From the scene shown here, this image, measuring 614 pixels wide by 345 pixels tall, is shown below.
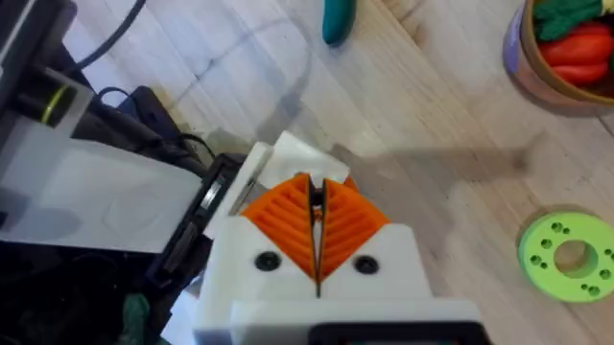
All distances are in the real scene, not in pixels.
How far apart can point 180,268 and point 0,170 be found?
4.90 inches

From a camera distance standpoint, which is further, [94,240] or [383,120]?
[383,120]

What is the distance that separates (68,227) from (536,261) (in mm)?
396

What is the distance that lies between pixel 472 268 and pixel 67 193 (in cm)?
37.2

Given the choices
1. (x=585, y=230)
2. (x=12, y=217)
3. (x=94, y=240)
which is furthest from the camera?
(x=585, y=230)

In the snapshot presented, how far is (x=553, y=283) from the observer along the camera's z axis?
0.344 m

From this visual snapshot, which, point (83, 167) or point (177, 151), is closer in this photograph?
point (83, 167)

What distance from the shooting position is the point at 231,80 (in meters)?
0.432

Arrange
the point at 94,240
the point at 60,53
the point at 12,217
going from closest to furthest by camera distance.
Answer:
the point at 12,217 → the point at 94,240 → the point at 60,53

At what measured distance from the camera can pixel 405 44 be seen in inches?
15.18

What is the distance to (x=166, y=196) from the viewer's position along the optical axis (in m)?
0.212

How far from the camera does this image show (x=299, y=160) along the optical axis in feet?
0.761

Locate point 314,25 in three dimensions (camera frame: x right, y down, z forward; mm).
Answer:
(4, -165, 407)

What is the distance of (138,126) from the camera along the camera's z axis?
0.870ft

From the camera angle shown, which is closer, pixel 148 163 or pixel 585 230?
pixel 148 163

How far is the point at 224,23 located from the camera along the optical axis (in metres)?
0.431

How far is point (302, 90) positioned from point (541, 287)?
1.064 feet

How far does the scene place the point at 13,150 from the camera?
0.488ft

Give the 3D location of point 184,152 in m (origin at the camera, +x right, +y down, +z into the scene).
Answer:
(-0.096, -0.011, 0.266)

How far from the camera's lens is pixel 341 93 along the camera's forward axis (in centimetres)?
40.3

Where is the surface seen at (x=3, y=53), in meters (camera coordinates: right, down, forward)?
(-0.111, -0.041, 0.127)

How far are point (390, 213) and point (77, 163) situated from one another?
30.9 centimetres

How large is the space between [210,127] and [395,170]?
232mm
